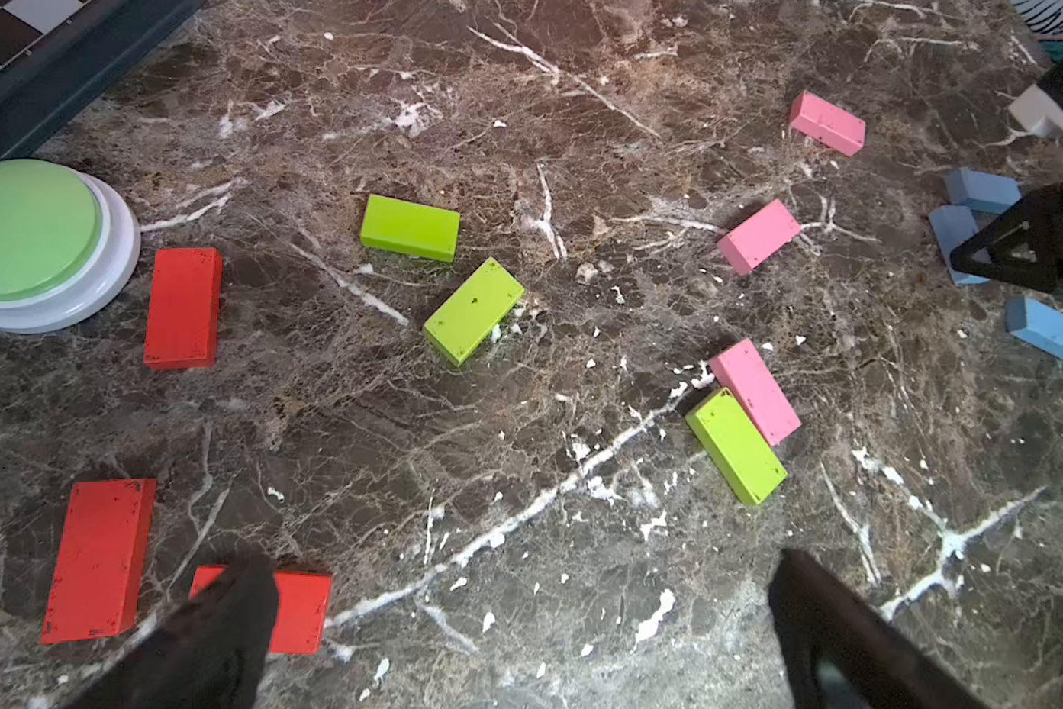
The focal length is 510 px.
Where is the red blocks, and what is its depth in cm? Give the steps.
Location: (185, 307)
Edges: (179, 369), (188, 248)
Size in the image = √((188 - 179)² + (369 - 248)²) = 121 px
Real size ≈ 6.3 cm
Depth = focal length × real size / size in the image = 510 × 6.3 / 121 = 26.6 cm
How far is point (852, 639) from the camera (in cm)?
7.4
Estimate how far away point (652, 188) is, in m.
0.388
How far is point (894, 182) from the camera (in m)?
0.445
